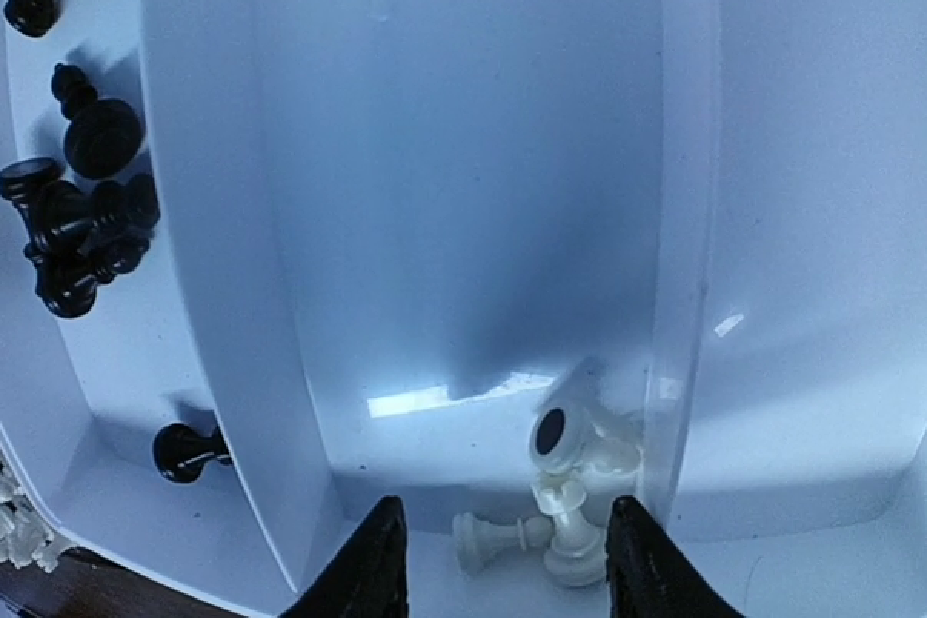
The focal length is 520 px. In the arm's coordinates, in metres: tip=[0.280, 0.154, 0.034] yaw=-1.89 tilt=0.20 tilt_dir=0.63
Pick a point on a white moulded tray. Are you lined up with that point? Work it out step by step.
White moulded tray: at (466, 119)
Spot straight below the gripper: (523, 454)
Offset right in the image ≈ -0.010 m
Offset up in the image ≈ 0.074 m
Image right, in the arm's axes = (cos(yaw), sin(yaw)) = (cos(-1.89), sin(-1.89)) = (-0.314, -0.949)
Image up, in the arm's axes = (-sin(yaw), cos(yaw)) = (0.949, -0.314)
Move = offset right · image right + offset up · image up = -0.010 · (-0.314, -0.949) + 0.074 · (0.949, -0.314) = (0.073, -0.014) m
Goal = tip + move = (0.280, 0.154) + (0.073, -0.014) = (0.353, 0.140) m
Distance to move = √(0.073² + (-0.014)²) = 0.074 m
Lined up (within 0.02 m)? 0.074 ≥ 0.02, so no
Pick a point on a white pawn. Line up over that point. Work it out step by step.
White pawn: at (480, 540)
Spot straight below the gripper: (523, 454)
Offset right in the image ≈ -0.010 m
Offset up in the image ≈ -0.024 m
Image right, in the arm's axes = (cos(yaw), sin(yaw)) = (cos(-1.89), sin(-1.89)) = (-0.314, -0.949)
Image up, in the arm's axes = (-sin(yaw), cos(yaw)) = (0.949, -0.314)
Move = offset right · image right + offset up · image up = -0.010 · (-0.314, -0.949) + (-0.024) · (0.949, -0.314) = (-0.020, 0.017) m
Goal = tip + move = (0.280, 0.154) + (-0.020, 0.017) = (0.260, 0.171) m
Distance to move = √((-0.020)² + 0.017²) = 0.026 m
Lined up to begin with (within 0.02 m)? 0.026 ≥ 0.02, so no
